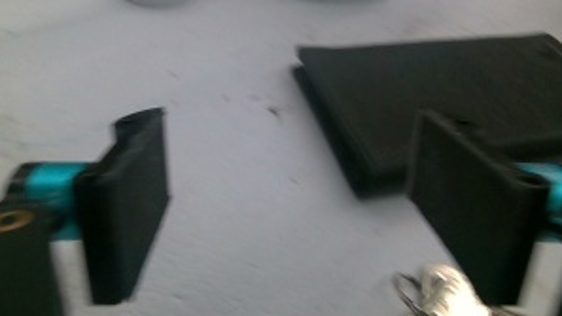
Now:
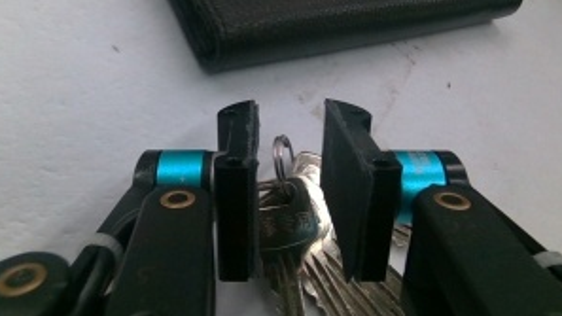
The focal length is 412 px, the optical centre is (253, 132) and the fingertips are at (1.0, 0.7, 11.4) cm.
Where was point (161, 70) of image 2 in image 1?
[325, 196]
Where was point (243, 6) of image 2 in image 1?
[386, 148]
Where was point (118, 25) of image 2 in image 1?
[295, 163]
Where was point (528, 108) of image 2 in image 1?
out of view
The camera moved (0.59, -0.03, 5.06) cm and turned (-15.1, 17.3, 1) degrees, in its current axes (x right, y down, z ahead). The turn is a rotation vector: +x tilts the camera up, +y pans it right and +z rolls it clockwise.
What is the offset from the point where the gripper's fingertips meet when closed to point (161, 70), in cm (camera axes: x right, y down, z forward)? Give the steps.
In image 1: (325, 196)
Lens distortion: small
With the camera's turn undone = (325, 196) rotated by (15.1, -17.3, -1) degrees = (199, 86)
Parallax in x = 199 − 161 = 38 px
Pixels from centre = 199 − 253 = -54 px
Depth = (focal length × move right − pixels from centre × move ahead) / parallax = (412 × 0.59 − (-54) × 5.06) / 38 = (243.08 − (-273.24)) / 38 = 516.32 / 38 = 13.6 cm
Right of the camera = (x − centre x) × depth / focal length = (161 − 253) × 13.6 / 412 = -3.0 cm
Down from the camera = (y − centre y) × depth / focal length = (70 − 132) × 13.6 / 412 = -2.0 cm
Offset = (right, down, depth) − fingertips = (-3.0, -2.0, 13.6) − (1.0, 0.7, 11.4) = (-4.0, -2.7, 2.2) cm
Would closing now pinch that exact spot? no
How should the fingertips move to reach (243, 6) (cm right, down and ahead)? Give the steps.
In image 1: (386, 148)
Lens distortion: small
With the camera's turn undone = (386, 148) rotated by (15.1, -17.3, -1) degrees = (258, 38)
Parallax in y = 38 − 6 = 32 px
Pixels from centre = 38 − 132 = -94 px
Depth = (focal length × move down − pixels from centre × move ahead) / parallax = (412 × (-0.03) − (-94) × 5.06) / 32 = (-12.36 − (-475.64)) / 32 = 463.28 / 32 = 14.5 cm
Right of the camera = (x − centre x) × depth / focal length = (243 − 253) × 14.5 / 412 = -0.4 cm
Down from the camera = (y − centre y) × depth / focal length = (6 − 132) × 14.5 / 412 = -4.4 cm
Offset = (right, down, depth) − fingertips = (-0.4, -4.4, 14.5) − (1.0, 0.7, 11.4) = (-1.4, -5.1, 3.1) cm
Would closing now pinch that exact spot? no
